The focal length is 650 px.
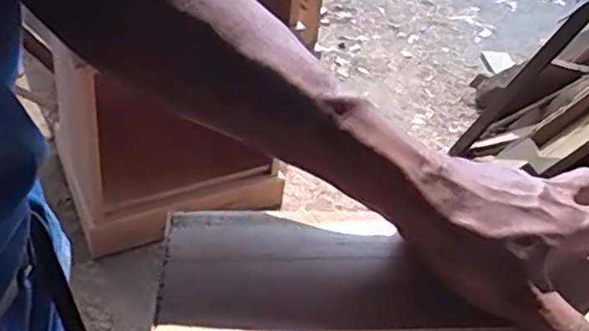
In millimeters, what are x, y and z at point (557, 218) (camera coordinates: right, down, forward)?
(128, 24, 317)

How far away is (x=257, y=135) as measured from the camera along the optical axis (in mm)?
343

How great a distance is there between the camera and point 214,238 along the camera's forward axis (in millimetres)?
356

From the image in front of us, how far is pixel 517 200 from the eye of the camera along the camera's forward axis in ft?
1.043

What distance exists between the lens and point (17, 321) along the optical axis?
389 mm

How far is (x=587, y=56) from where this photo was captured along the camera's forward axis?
173.2cm

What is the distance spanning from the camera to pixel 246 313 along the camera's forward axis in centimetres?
31.3

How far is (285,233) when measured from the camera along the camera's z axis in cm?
36.4

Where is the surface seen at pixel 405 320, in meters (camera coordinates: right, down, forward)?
(0.054, 0.073, 0.320)

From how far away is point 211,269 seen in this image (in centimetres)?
33.5

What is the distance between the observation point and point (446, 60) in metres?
2.555

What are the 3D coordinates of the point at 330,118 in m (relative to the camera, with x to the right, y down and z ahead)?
(0.017, -0.023, 0.312)
